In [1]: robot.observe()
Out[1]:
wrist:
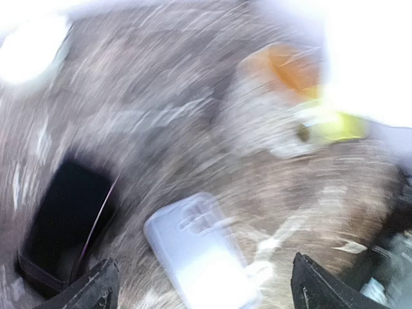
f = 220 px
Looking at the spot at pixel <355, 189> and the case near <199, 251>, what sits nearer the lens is the case near <199, 251>.
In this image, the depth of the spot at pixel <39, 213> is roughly 20.2 cm.
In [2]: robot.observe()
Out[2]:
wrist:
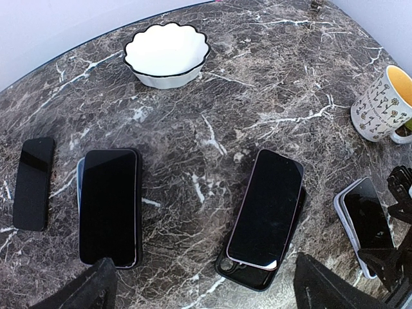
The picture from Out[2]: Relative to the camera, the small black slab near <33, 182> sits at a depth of 26.7 cm.
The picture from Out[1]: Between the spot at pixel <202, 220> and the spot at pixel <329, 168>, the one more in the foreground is the spot at pixel <202, 220>.
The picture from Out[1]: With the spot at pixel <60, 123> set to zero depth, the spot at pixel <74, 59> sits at 6.1 cm.
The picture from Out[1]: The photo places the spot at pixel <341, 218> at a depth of 29.9 cm.
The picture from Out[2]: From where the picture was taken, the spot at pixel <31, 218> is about 24.8 cm away.
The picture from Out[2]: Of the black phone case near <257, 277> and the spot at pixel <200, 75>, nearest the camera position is the black phone case near <257, 277>.
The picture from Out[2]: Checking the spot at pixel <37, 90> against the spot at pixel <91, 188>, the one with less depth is the spot at pixel <91, 188>.
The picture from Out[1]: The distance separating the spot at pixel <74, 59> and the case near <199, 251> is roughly 38.6 cm.
